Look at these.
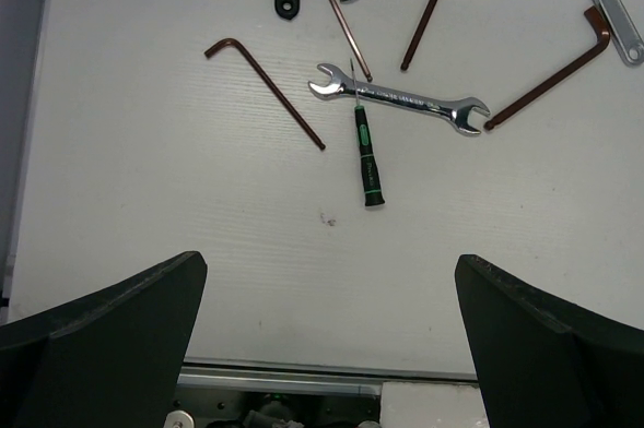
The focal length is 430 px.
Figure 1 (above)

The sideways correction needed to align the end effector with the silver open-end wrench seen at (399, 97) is 0.06 m to the right.
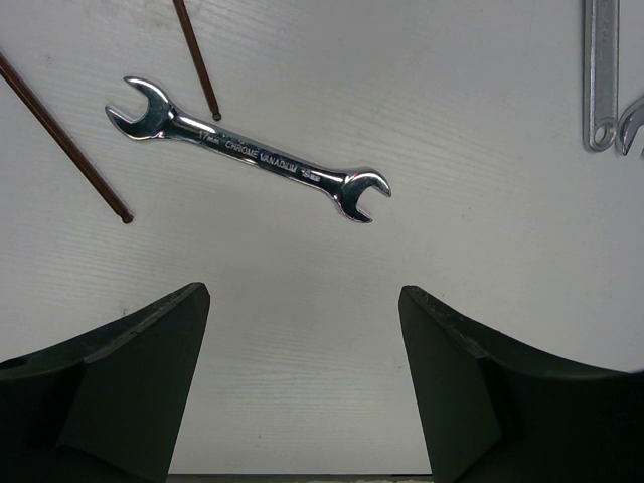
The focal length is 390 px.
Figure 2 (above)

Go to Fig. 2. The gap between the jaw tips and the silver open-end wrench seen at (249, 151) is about 0.13 m.
